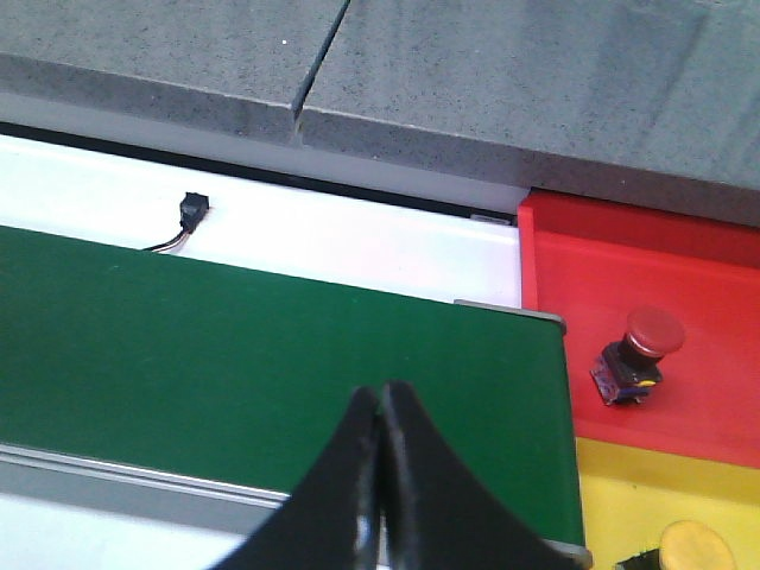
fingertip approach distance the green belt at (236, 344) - 22.2 cm
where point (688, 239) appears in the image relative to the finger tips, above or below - above
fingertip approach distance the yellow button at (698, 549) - 13.2 cm
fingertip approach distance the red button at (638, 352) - 26.0 cm
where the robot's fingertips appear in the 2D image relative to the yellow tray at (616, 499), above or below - above
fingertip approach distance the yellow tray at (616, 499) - 21.7 cm
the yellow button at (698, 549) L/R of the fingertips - right
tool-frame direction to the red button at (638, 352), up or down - down
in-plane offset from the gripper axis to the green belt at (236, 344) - left: 9.0 cm; down: 9.8 cm
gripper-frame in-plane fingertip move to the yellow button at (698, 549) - right: 15.9 cm; down: 16.4 cm
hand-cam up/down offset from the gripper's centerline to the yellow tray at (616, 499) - down: 20.8 cm
